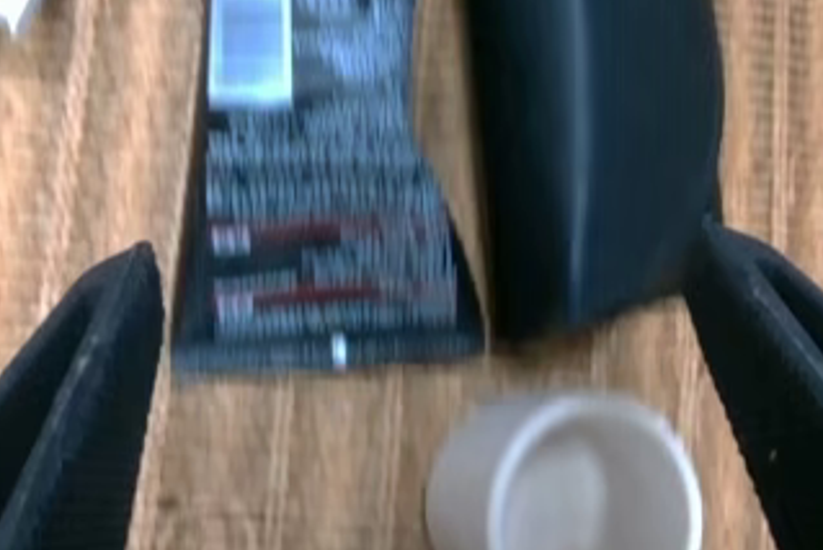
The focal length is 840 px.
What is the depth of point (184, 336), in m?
0.198
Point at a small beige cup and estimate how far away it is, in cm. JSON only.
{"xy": [563, 525], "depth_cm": 21.0}
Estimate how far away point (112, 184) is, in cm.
20.3
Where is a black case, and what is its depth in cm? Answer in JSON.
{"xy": [581, 60], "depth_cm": 19.4}
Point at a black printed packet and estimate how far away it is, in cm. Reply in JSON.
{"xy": [308, 215], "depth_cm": 19.2}
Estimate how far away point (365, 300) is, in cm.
20.0
